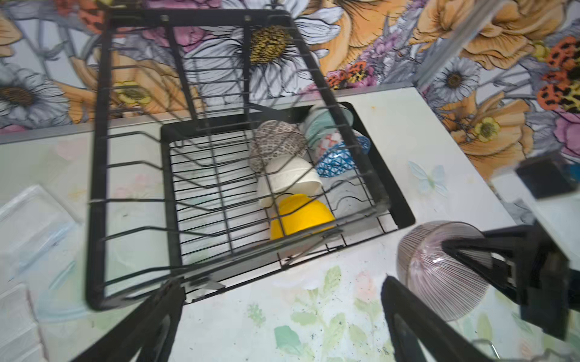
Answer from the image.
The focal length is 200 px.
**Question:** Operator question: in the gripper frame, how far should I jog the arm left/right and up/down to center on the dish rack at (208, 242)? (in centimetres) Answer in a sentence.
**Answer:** The in-plane displacement from the gripper axis to the dish rack at (208, 242) amounts to 12.7 centimetres left and 17.2 centimetres down.

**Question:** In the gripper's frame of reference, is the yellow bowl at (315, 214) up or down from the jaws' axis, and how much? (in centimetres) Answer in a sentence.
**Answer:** The gripper's vertical error to the yellow bowl at (315, 214), expressed in its own frame, is 9.4 centimetres down.

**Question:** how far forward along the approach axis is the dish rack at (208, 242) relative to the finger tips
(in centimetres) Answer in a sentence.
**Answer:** The remaining forward travel before the fingers are even with the dish rack at (208, 242) is 21.1 centimetres.

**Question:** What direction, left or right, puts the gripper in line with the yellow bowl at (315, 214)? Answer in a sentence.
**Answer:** Aligning the TCP with the yellow bowl at (315, 214) requires a shift to the right.

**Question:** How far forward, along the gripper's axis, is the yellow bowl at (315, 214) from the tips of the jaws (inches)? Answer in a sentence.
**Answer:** The forward offset of the yellow bowl at (315, 214) from the gripper's fingertips along the tool axis is 7.0 inches.

